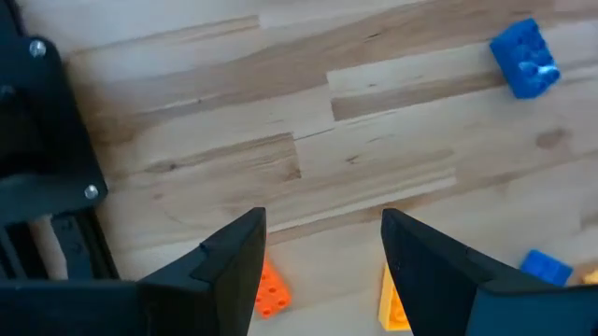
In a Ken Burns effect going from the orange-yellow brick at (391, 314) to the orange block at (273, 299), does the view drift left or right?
Left
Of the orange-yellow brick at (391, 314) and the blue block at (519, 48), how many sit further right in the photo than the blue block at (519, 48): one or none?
None
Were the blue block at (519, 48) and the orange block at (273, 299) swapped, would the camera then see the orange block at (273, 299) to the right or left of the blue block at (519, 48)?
Right
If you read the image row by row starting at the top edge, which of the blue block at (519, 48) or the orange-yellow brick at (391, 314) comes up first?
The blue block
